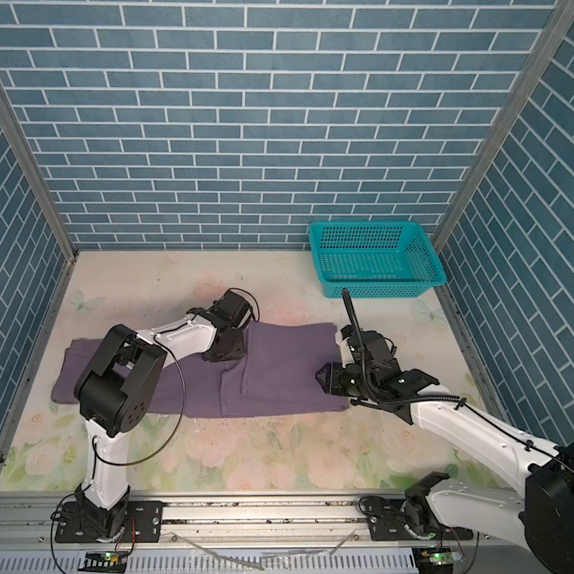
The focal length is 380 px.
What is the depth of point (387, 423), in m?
0.890
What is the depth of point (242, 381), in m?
0.920
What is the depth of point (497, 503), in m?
0.530
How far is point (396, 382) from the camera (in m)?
0.631
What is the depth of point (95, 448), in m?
0.570
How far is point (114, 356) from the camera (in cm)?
53.7
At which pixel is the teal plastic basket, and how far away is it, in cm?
(386, 258), 122.5 cm
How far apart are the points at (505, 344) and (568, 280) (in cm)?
23.8
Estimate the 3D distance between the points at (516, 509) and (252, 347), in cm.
60.0
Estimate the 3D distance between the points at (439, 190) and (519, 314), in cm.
40.2
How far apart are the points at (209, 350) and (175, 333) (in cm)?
12.0
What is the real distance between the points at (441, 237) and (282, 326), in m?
0.598
